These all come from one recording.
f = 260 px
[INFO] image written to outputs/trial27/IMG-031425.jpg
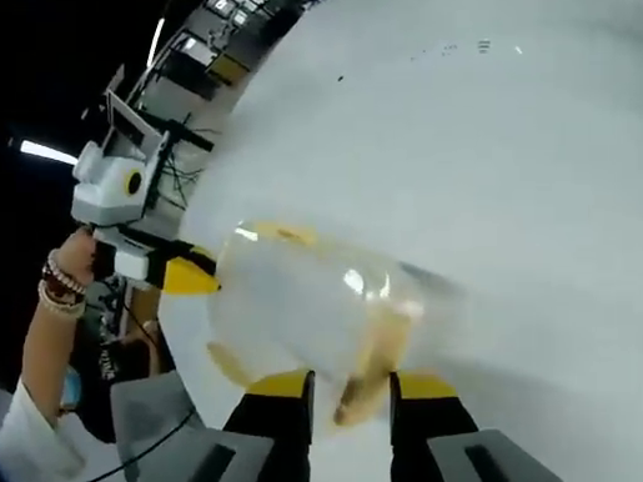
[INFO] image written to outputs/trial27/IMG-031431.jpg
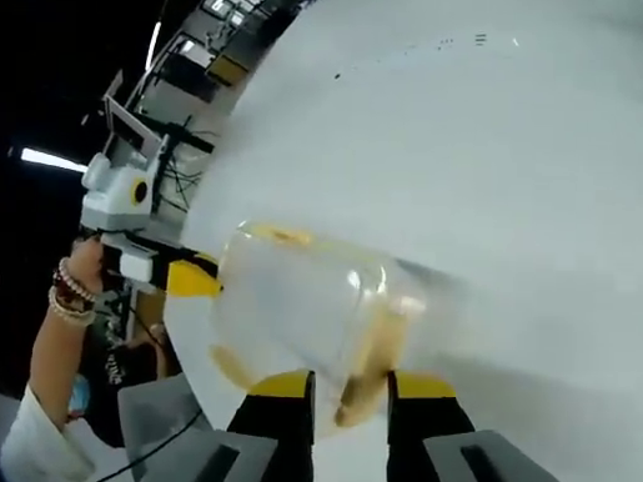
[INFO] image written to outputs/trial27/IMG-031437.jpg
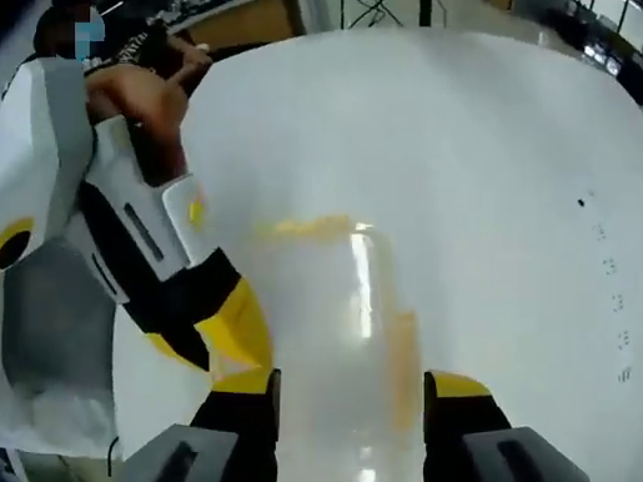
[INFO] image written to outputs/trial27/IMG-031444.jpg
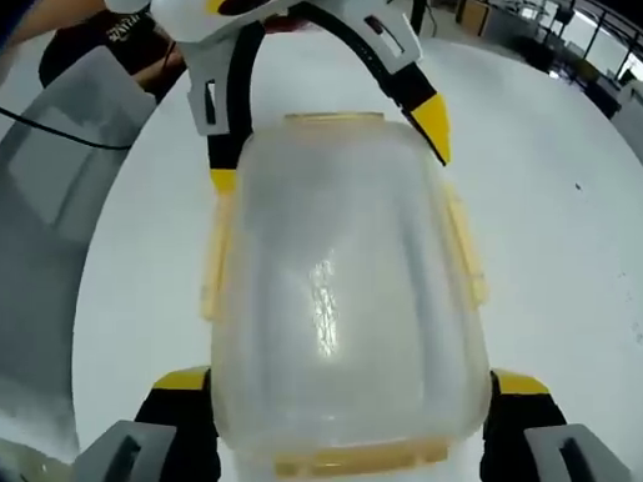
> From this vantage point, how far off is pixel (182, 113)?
Around 29.8 centimetres.
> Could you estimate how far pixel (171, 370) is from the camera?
Around 14.6 centimetres.
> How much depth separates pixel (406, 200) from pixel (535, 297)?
Around 2.9 centimetres.
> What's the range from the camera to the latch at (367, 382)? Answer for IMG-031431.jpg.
Around 11.4 centimetres.
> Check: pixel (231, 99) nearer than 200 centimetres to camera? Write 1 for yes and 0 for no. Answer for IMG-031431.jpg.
0
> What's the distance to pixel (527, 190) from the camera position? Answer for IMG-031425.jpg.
Around 13.6 centimetres.
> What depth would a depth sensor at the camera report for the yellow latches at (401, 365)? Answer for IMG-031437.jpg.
Around 17.9 centimetres.
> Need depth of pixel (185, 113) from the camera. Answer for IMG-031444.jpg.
Around 29.7 centimetres.
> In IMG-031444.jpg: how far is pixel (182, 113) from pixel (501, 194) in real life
Around 39.7 centimetres.
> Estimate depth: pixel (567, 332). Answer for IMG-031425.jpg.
Around 9.4 centimetres.
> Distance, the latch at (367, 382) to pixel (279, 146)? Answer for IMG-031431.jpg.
Around 35.7 centimetres.
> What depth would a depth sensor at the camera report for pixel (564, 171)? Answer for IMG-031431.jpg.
Around 11.3 centimetres.
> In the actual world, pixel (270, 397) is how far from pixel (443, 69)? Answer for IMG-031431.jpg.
Around 29.8 centimetres.
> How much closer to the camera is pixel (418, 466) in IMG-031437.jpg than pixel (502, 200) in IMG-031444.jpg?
6.5 centimetres.
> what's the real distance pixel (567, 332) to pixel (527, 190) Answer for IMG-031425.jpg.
Around 9.7 centimetres.
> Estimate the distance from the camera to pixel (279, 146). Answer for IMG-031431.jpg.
Around 38.6 centimetres.
